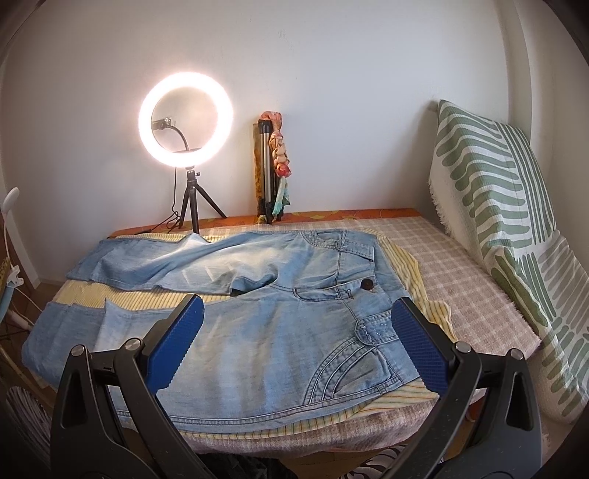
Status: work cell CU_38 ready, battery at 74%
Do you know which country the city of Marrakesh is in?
Marrakesh is in Morocco.
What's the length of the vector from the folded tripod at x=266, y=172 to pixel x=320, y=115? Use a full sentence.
The actual distance between the folded tripod at x=266, y=172 and pixel x=320, y=115 is close to 23.5 centimeters.
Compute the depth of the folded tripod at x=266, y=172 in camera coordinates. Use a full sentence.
From the lens, the folded tripod at x=266, y=172 is about 61.5 centimeters away.
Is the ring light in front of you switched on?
Yes, the ring light is glowing.
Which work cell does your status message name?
The status message names work cell CU_38.
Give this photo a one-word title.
Denim
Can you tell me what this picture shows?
A blue denim garment is spread over striped and checked cloths in front of my gripper, with a lit ring light behind it and a green and white patterned fabric on the right.
